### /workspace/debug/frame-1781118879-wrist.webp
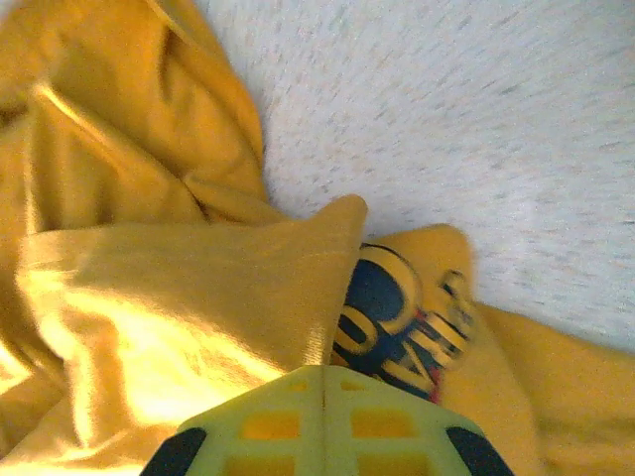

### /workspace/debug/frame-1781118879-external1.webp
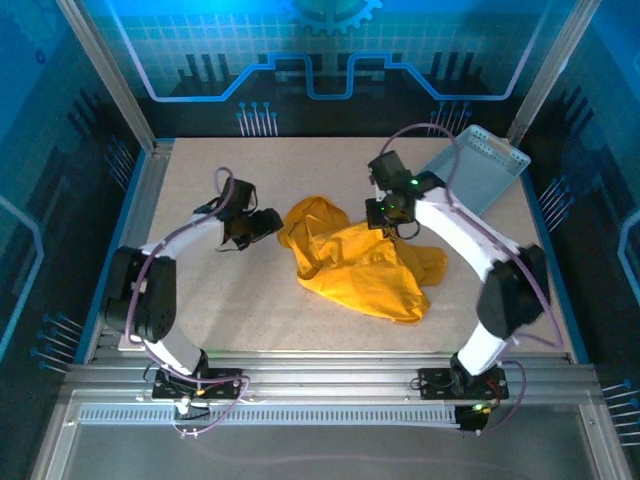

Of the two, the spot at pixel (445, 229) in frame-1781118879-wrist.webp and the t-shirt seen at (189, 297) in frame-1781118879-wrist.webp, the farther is the spot at pixel (445, 229) in frame-1781118879-wrist.webp.
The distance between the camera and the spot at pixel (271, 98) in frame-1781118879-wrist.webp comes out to 23.4 cm.
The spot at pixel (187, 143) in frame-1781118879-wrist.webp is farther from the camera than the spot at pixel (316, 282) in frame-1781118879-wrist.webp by 7.7 cm.
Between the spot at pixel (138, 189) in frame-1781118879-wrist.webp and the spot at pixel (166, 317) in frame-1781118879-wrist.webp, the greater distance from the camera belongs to the spot at pixel (138, 189) in frame-1781118879-wrist.webp.
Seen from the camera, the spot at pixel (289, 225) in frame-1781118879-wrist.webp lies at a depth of 17.4 cm.
